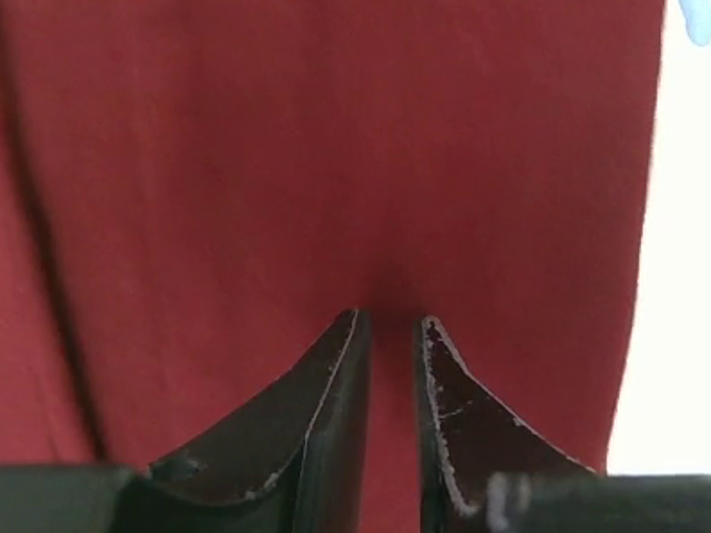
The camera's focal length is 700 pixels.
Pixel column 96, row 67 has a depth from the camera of 147 millimetres.
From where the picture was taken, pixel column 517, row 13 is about 127 millimetres away.
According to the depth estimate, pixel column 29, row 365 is 183 millimetres from the camera.
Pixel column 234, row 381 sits 177 millimetres from the camera.
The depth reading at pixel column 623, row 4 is 121 millimetres.
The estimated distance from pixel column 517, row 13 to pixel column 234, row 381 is 109 millimetres.
